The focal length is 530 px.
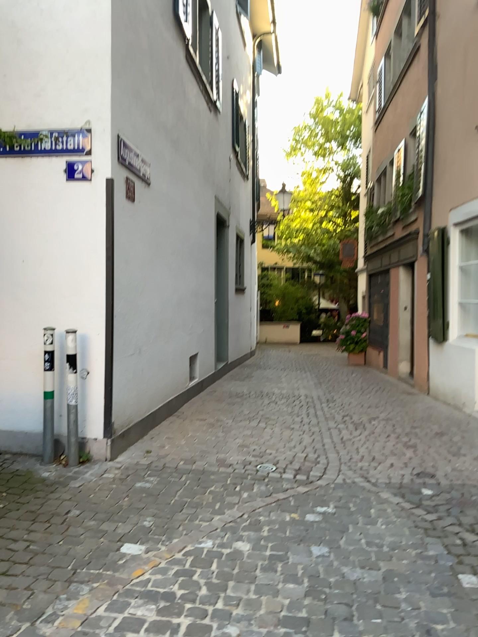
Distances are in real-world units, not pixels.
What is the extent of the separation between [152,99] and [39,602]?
4.21m

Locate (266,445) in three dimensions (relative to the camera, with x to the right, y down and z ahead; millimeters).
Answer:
(253, 1192, 4723)

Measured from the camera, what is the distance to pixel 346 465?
13.8 feet

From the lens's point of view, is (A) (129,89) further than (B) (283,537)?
Yes

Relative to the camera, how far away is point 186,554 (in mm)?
2650

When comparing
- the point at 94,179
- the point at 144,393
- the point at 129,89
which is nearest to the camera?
the point at 94,179

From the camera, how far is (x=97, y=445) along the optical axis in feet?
13.3

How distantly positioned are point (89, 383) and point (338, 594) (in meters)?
2.47

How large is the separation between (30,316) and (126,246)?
97 cm

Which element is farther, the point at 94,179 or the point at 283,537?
the point at 94,179

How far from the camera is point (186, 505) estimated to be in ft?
10.8

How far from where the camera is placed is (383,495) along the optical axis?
3.55m

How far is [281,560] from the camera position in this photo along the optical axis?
8.58 ft

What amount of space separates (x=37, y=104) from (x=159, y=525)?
3.25 m

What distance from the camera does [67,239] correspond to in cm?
412

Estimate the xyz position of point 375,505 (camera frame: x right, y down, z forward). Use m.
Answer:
(0.88, 1.23, 3.37)

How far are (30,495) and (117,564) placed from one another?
109 centimetres

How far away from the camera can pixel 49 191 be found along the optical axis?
4.14m

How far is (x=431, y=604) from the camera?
2.25 metres

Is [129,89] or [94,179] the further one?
[129,89]

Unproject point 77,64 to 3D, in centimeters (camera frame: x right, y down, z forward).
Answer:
(-124, -191, 410)

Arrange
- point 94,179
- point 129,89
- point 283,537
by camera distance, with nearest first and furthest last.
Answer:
point 283,537
point 94,179
point 129,89

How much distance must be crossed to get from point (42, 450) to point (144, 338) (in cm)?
133
